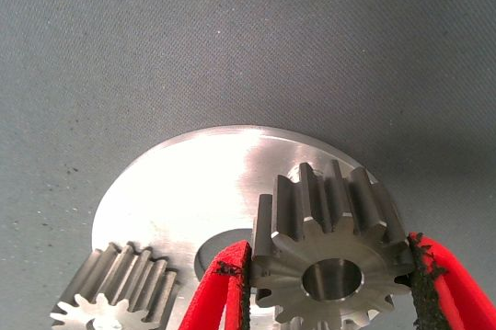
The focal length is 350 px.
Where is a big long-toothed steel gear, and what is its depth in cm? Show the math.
Position in the image: (329, 255)
Opposite edges: (253, 246), (407, 246)
Span in pixels = 407 − 253 = 154 px
True span ≈ 3.7 cm
Depth = focal length × true span ÷ span in pixels = 350 × 3.7 ÷ 154 = 8.4 cm
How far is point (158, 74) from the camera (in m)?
0.118
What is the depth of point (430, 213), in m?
0.152
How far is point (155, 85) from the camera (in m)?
0.120
